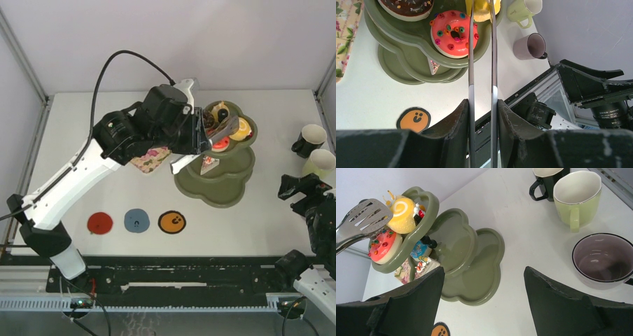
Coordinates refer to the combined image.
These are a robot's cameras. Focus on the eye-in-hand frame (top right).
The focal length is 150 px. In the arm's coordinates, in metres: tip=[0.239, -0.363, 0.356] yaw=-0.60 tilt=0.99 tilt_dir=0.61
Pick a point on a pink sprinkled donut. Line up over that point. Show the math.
Pink sprinkled donut: at (454, 34)
Spot straight below the gripper: (431, 93)
Gap right in the image: about -0.010 m (as if seen from straight overhead; perspective puts the point's pixel right of the landing spot)
Gap up in the image: about 0.090 m
Image right, in the arm's axes = (cos(yaw), sin(yaw)) = (cos(-0.60), sin(-0.60)) = (0.825, -0.565)
Image up, in the arm's axes = (-sin(yaw), cos(yaw)) = (0.565, 0.825)
Move = gap right * image right + gap up * image up = -0.010 * (0.825, -0.565) + 0.090 * (0.565, 0.825) = (0.043, 0.080) m
New position = tip + move = (0.239, -0.363) + (0.043, 0.080) = (0.282, -0.283) m
Length of the move = sqrt(0.043^2 + 0.080^2) = 0.091 m
Lined up to begin with (within 0.02 m)? 0.091 >= 0.02, so no
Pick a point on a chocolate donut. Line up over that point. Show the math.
Chocolate donut: at (406, 6)
Spot straight below the gripper: (431, 93)
Gap right in the image: about -0.069 m
Gap up in the image: about 0.117 m
Image right, in the arm's axes = (cos(yaw), sin(yaw)) = (cos(-0.60), sin(-0.60)) = (0.825, -0.565)
Image up, in the arm's axes = (-sin(yaw), cos(yaw)) = (0.565, 0.825)
Move = gap right * image right + gap up * image up = -0.069 * (0.825, -0.565) + 0.117 * (0.565, 0.825) = (0.009, 0.136) m
New position = tip + move = (0.239, -0.363) + (0.009, 0.136) = (0.248, -0.227) m
Length of the move = sqrt(0.009^2 + 0.136^2) = 0.136 m
Lined up to begin with (within 0.02 m)? 0.136 >= 0.02, so no
